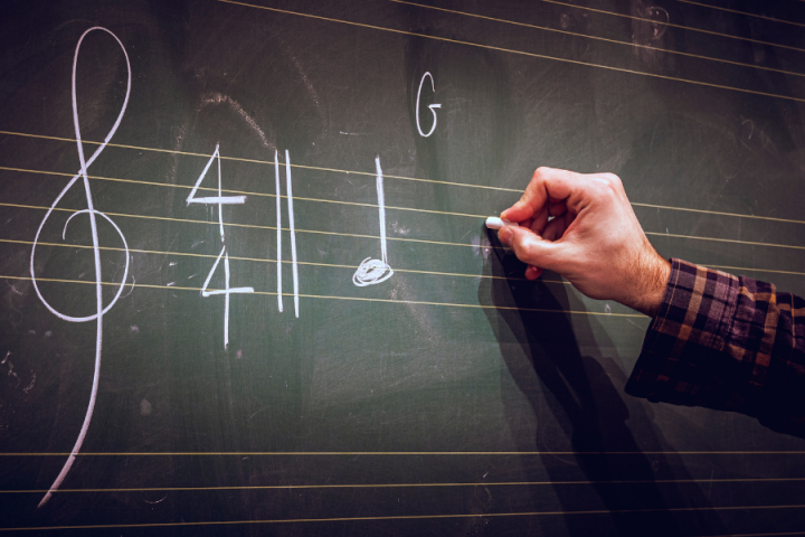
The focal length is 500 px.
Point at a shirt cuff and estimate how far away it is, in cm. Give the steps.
Position in the image: (689, 341)
Edge pixels: (675, 403), (706, 269)
Size in the image = sqrt((706 - 675)**2 + (403 - 269)**2) = 138 px
True size ~ 11.2 cm
Distance = focal length * true size / size in the image = 500 * 11.2 / 138 = 40.6 cm
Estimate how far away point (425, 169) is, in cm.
46.0
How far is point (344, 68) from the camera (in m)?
0.45
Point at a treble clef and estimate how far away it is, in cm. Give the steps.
Position in the image: (97, 251)
Edge pixels: (40, 506), (97, 26)
Size in the image = sqrt((97 - 40)**2 + (506 - 26)**2) = 483 px
True size ~ 38.6 cm
Distance = focal length * true size / size in the image = 500 * 38.6 / 483 = 40.0 cm
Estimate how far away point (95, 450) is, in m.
0.39
